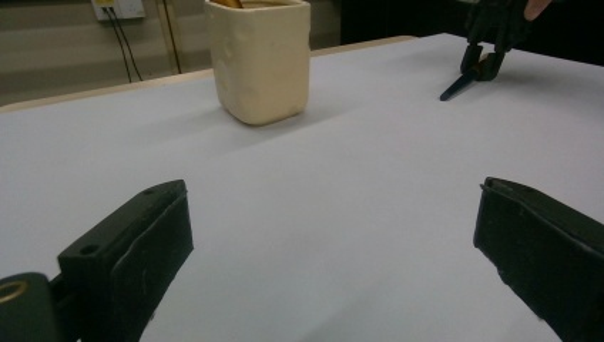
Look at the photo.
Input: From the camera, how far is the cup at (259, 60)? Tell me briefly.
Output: Roughly 272 millimetres.
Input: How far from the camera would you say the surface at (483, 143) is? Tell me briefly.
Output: Close to 294 millimetres.
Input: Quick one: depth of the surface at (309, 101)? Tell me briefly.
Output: Its depth is about 368 millimetres.
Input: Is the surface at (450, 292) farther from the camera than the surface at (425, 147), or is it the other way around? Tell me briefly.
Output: Farther: the surface at (425, 147)
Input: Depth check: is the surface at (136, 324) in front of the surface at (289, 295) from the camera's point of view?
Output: yes
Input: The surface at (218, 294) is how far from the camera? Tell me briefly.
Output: Roughly 163 millimetres.
